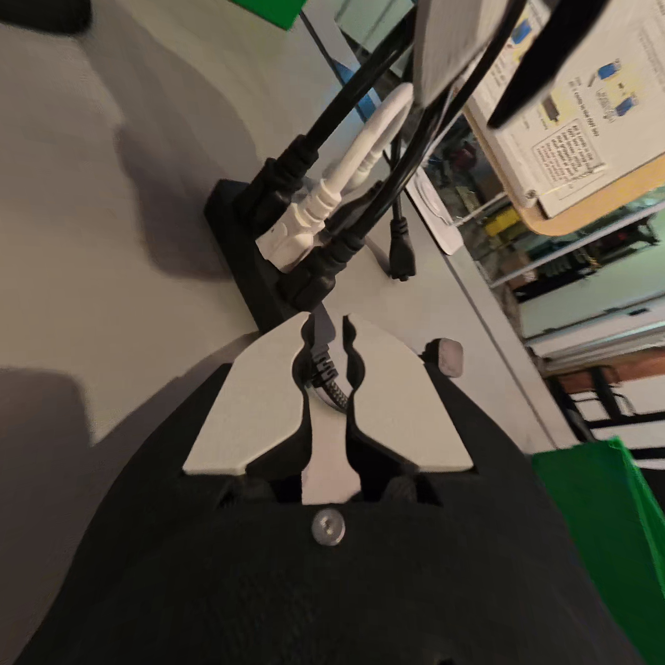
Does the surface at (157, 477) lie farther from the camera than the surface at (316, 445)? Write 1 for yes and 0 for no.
0
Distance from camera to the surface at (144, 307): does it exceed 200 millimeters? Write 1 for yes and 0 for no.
0
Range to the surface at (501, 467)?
64 millimeters
